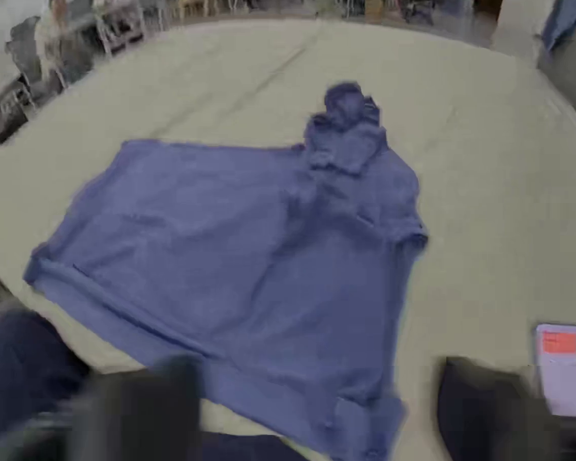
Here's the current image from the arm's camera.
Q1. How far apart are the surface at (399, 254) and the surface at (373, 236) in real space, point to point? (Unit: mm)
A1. 38 millimetres

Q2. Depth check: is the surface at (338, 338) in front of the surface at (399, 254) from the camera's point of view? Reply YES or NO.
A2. YES

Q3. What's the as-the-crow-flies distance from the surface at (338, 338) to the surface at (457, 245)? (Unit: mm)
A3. 194 millimetres

